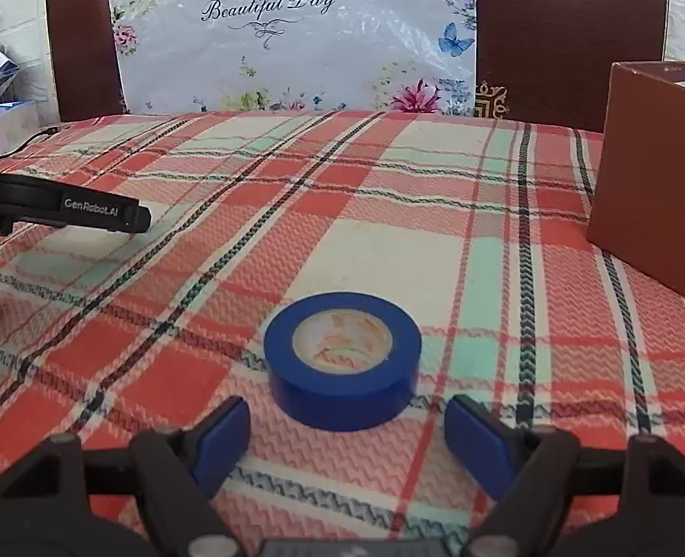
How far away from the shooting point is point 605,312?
19.6cm

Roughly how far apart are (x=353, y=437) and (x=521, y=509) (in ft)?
0.297

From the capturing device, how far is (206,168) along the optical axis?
0.358 meters

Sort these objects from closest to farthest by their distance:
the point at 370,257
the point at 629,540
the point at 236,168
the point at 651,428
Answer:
the point at 629,540, the point at 651,428, the point at 370,257, the point at 236,168

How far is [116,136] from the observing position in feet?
1.593

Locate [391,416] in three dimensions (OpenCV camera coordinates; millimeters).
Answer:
(16, 45, 154)

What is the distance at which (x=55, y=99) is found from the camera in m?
0.645

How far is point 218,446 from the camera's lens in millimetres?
109

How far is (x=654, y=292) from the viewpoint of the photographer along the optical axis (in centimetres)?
20.8

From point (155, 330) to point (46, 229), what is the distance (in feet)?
0.581

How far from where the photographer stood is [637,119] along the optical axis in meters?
0.192

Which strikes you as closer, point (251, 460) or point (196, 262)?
point (251, 460)

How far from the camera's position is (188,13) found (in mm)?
498

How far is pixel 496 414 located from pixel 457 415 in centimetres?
3.3

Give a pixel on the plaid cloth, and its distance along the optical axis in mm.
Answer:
(405, 239), 255 mm

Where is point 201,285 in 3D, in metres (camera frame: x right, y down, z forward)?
(-0.067, 0.003, 0.224)

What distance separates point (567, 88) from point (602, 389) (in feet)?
1.242
